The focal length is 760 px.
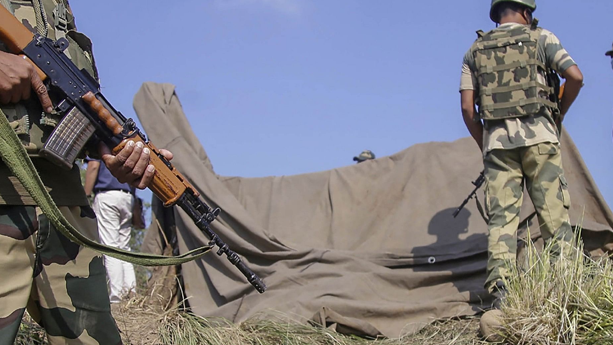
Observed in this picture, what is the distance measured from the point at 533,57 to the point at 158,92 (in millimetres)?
2916

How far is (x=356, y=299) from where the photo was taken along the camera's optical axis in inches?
183

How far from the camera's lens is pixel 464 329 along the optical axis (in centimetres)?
406

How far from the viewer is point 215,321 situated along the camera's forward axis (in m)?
4.41

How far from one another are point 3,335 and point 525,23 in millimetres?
3758

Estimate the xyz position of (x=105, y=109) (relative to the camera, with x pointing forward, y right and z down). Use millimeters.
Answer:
(2556, -660, -208)

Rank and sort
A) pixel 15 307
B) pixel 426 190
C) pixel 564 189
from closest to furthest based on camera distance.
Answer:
pixel 15 307 < pixel 564 189 < pixel 426 190

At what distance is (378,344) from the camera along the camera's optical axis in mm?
4237

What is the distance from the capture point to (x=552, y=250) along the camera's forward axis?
4.09 metres

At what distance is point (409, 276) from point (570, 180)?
132 cm

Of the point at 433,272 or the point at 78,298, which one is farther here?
the point at 433,272

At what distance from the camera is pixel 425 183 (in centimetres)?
573

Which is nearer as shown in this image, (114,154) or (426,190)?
(114,154)

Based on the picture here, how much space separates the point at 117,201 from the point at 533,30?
3488 millimetres

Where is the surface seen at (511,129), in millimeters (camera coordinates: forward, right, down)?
(4442, 1219, -257)

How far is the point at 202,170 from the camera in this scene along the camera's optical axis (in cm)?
570

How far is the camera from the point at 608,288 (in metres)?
3.31

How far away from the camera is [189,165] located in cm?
568

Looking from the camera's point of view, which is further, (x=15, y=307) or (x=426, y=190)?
(x=426, y=190)

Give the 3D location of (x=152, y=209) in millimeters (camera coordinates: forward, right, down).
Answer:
(5628, -1117, 271)

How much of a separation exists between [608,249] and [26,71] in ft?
12.5

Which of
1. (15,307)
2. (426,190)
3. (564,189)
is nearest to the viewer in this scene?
(15,307)

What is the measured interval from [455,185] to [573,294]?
2.29 m
